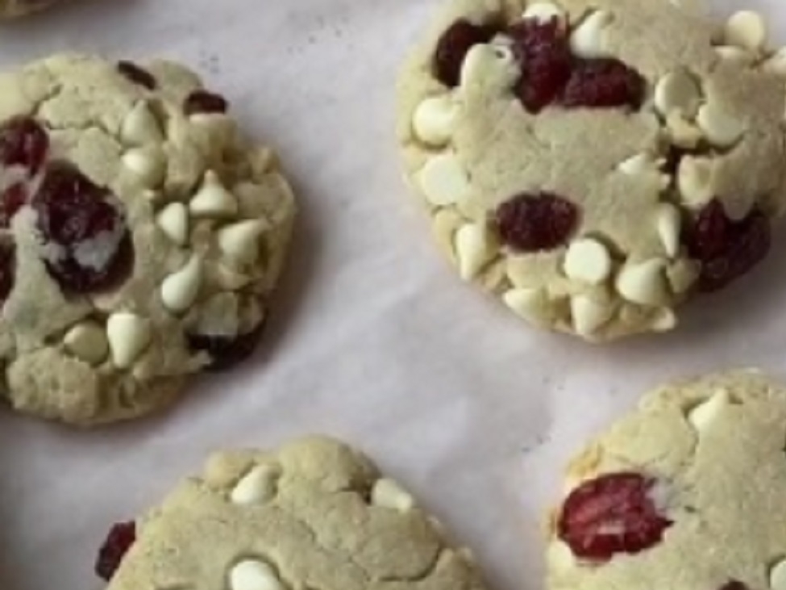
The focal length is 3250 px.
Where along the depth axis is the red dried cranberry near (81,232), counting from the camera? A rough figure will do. Around 47 cm.
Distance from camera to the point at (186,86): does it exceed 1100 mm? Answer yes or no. no
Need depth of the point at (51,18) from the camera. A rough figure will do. Somewhere near 49 cm.
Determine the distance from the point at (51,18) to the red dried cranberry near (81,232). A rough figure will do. Somewhere around 4 cm.
